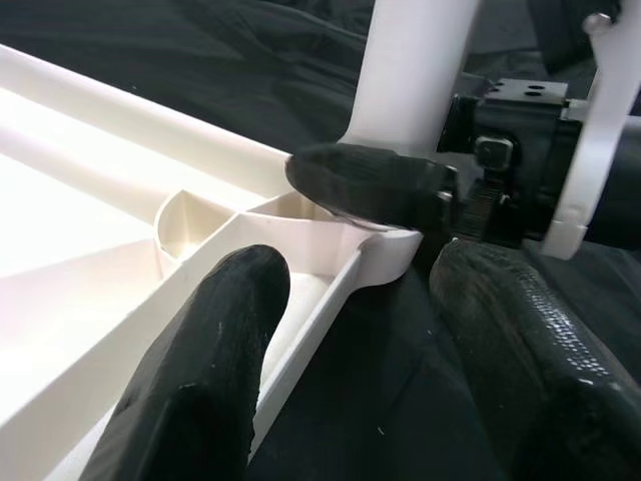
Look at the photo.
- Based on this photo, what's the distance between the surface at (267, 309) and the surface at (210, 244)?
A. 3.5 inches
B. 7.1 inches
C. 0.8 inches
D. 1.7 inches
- A. 3.5 inches
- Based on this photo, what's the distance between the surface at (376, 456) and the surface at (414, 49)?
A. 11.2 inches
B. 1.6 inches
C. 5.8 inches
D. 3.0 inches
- C. 5.8 inches
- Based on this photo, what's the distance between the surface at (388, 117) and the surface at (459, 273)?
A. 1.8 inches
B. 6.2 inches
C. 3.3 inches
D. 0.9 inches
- C. 3.3 inches
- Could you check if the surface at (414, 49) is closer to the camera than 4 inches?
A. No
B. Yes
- A. No
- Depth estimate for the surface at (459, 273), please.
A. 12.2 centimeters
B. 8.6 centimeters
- B. 8.6 centimeters
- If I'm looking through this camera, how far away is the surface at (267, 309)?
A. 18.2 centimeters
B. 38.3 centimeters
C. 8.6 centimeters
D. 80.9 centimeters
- C. 8.6 centimeters
